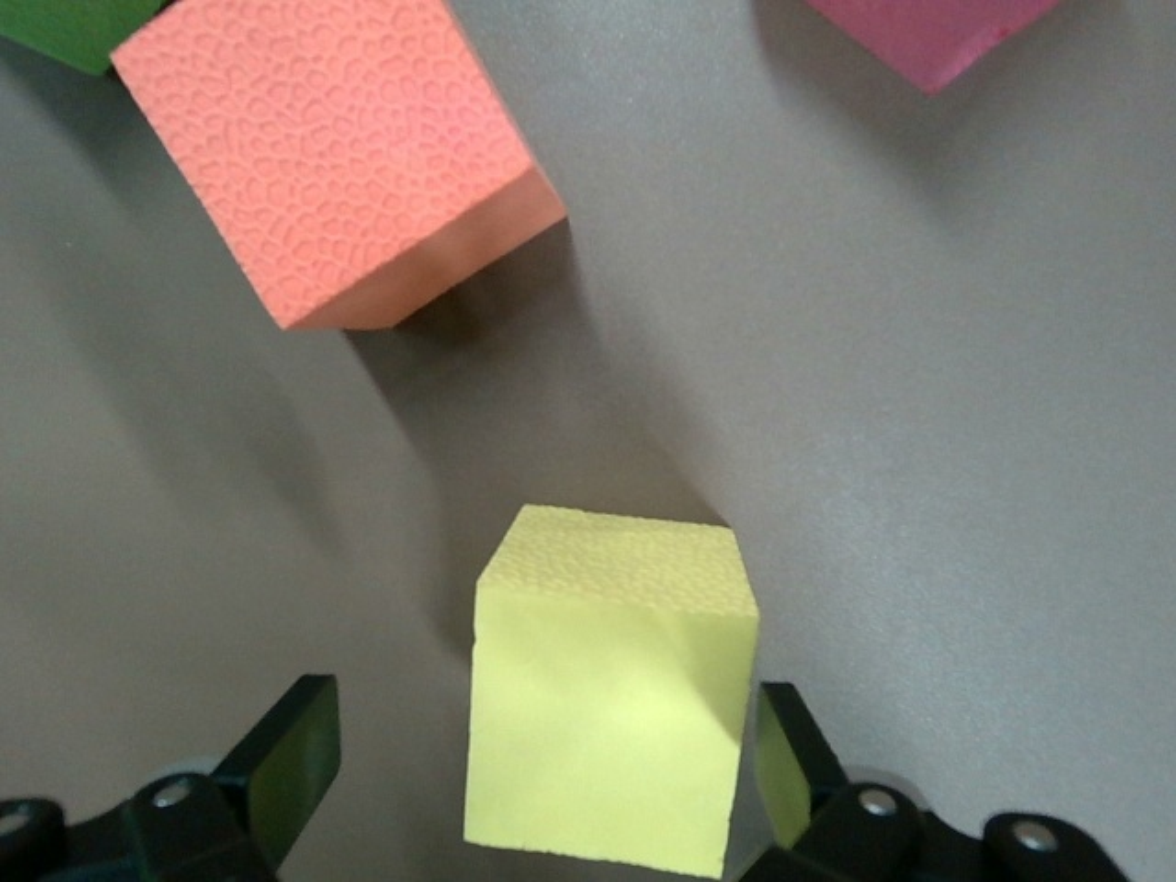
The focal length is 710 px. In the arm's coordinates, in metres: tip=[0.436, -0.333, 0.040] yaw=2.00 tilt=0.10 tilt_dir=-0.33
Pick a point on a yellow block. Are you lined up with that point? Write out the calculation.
Yellow block: pixel (616, 699)
Where the gripper would land: (549, 718)
Offset right in the picture ≈ 0.017 m
Offset up in the picture ≈ 0.012 m
Picture right, in the arm's axes = (cos(yaw), sin(yaw)) = (cos(2.00), sin(2.00)) = (-0.416, 0.909)
Picture up, in the arm's axes = (-sin(yaw), cos(yaw)) = (-0.909, -0.416)
Move = offset right * picture right + offset up * picture up = 0.017 * (-0.416, 0.909) + 0.012 * (-0.909, -0.416) = (-0.018, 0.010) m
Target = tip + move = (0.436, -0.333) + (-0.018, 0.010) = (0.418, -0.323) m
Distance to move = sqrt((-0.018)^2 + 0.010^2) = 0.021 m
Lined up (within 0.02 m)? 0.021 >= 0.02, so no
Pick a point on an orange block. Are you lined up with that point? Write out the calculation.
Orange block: pixel (340, 147)
Where the gripper would land: (549, 718)
Offset right in the picture ≈ -0.032 m
Offset up in the picture ≈ 0.122 m
Picture right, in the arm's axes = (cos(yaw), sin(yaw)) = (cos(2.00), sin(2.00)) = (-0.416, 0.909)
Picture up, in the arm's axes = (-sin(yaw), cos(yaw)) = (-0.909, -0.416)
Move = offset right * picture right + offset up * picture up = -0.032 * (-0.416, 0.909) + 0.122 * (-0.909, -0.416) = (-0.098, -0.080) m
Target = tip + move = (0.436, -0.333) + (-0.098, -0.080) = (0.338, -0.413) m
Distance to move = sqrt((-0.098)^2 + (-0.080)^2) = 0.127 m
Lined up (within 0.02 m)? 0.127 >= 0.02, so no
